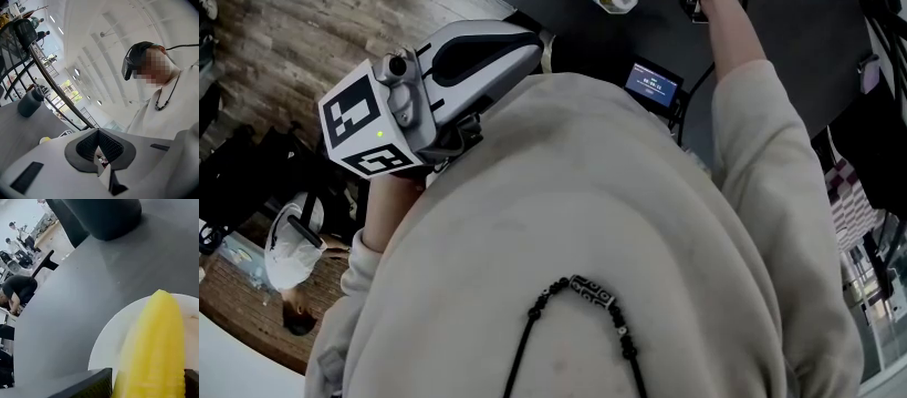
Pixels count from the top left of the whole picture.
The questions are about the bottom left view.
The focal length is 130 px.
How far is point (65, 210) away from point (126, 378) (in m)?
0.996

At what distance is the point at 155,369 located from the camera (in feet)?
0.221

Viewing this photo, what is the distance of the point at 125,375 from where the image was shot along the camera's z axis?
0.075 metres

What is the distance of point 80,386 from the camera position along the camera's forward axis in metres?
0.067

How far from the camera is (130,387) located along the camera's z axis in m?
0.067

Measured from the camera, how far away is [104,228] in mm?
268

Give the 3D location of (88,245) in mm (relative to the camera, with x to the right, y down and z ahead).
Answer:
(-32, -139, 355)

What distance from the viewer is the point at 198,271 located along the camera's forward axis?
0.122 m

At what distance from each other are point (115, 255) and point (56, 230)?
136.2 centimetres

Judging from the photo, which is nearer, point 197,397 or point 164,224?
point 197,397

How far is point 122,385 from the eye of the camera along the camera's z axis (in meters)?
0.072

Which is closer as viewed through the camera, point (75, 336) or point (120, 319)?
point (120, 319)

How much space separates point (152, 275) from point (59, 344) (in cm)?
18.9

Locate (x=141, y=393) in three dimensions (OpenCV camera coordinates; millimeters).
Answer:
(20, 54, 62)

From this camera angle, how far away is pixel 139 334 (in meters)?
0.087

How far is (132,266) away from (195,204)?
0.613ft

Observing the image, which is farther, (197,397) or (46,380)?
(46,380)
